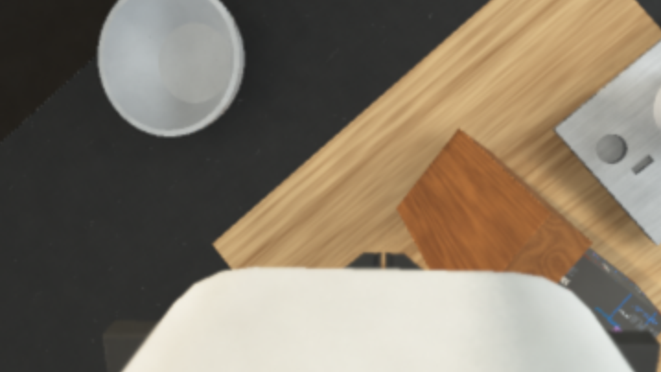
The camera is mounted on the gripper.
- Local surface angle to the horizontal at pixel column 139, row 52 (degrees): 51
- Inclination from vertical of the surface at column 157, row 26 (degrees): 43
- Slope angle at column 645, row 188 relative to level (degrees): 0
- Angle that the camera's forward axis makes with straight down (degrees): 18
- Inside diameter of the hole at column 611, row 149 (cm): 2.0
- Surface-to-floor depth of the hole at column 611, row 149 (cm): 1.3
